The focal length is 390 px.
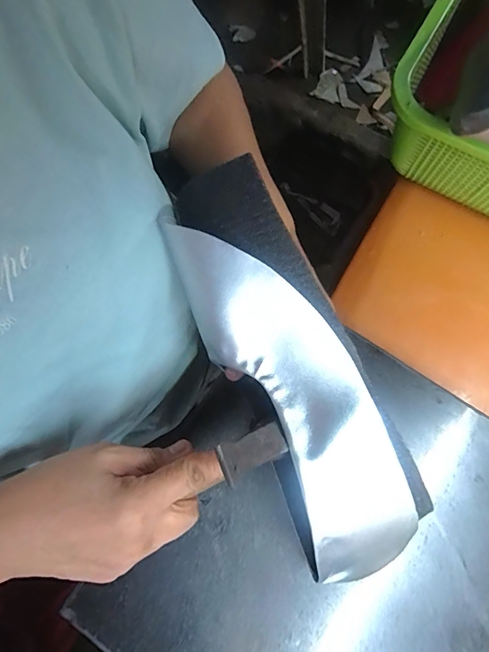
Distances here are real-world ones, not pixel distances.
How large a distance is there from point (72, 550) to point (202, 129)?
324mm

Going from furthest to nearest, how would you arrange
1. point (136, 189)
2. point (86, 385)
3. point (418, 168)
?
point (418, 168) → point (86, 385) → point (136, 189)

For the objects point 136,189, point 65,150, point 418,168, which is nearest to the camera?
point 65,150

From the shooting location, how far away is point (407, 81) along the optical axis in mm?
298

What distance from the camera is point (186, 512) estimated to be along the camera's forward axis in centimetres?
25.8

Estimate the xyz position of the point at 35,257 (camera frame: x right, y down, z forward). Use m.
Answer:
(-0.120, -0.039, 0.223)

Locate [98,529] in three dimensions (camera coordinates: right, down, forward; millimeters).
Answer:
(-81, 114, 217)

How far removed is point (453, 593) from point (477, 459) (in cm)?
10.2

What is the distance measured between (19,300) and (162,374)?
15.3 centimetres

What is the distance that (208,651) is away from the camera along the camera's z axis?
0.29 metres

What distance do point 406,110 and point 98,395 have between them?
32.2 cm

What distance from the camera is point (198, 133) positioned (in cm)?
33.8

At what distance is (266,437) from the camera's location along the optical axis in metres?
0.25

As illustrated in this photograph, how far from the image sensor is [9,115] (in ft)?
0.62

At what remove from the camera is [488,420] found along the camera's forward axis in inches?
12.70

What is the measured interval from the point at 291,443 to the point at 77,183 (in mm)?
209

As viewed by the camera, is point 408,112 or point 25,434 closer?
point 25,434

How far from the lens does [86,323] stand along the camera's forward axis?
262 mm

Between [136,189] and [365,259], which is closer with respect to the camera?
[136,189]

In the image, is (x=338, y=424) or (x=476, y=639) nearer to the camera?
(x=338, y=424)

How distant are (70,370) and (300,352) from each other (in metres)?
0.16

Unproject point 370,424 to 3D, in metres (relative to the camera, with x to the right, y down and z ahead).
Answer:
(0.083, 0.065, 0.258)

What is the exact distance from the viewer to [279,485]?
1.043ft
